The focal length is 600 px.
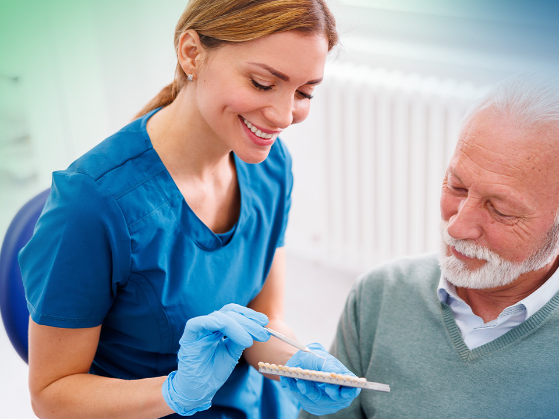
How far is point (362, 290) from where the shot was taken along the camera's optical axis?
54.8 inches

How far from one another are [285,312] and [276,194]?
4.32 feet

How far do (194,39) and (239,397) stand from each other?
0.76 meters

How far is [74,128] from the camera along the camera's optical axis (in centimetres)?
248

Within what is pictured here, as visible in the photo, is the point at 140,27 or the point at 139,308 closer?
the point at 139,308

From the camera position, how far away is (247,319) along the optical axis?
1.12 m

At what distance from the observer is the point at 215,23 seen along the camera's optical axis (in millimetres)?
1070

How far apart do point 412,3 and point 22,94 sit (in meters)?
1.53

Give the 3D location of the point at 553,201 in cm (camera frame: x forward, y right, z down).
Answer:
(110, 52, -2)

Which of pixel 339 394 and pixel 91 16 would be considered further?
pixel 91 16

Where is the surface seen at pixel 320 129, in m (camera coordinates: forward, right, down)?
(2.67, 0.18, -0.36)

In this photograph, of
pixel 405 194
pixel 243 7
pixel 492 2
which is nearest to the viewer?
pixel 243 7

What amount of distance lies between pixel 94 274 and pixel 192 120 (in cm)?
34

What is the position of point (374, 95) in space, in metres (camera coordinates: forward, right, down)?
(2.40, 0.39, -0.46)

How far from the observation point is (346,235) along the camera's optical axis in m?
2.77

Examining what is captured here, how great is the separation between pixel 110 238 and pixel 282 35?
47 centimetres

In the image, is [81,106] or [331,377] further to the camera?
[81,106]

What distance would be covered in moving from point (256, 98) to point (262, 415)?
2.45 feet

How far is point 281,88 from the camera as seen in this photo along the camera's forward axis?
1.09 m

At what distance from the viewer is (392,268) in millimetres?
1394

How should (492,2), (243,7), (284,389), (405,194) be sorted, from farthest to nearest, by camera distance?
(405,194)
(492,2)
(284,389)
(243,7)

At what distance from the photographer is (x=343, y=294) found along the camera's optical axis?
9.09 ft

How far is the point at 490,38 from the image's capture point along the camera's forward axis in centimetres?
214
